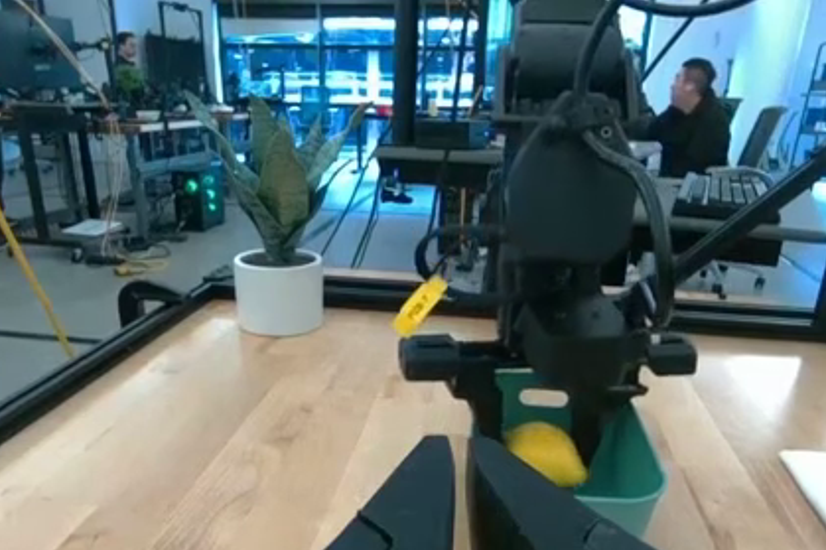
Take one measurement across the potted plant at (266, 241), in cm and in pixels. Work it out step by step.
Physical size ≈ 21.5 cm
Endpoints: (260, 334), (275, 119)
Apparent size = √((275 − 260)² + (334 − 119)²) = 216 px
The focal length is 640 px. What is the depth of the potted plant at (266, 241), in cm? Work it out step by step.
Depth = focal length × physical size / apparent size = 640 × 21.5 / 216 = 63.7 cm
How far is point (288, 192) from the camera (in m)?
0.633
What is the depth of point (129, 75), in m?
3.844
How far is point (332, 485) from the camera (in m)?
0.421
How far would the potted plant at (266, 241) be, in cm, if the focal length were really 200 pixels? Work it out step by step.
Depth = focal length × physical size / apparent size = 200 × 21.5 / 216 = 19.9 cm
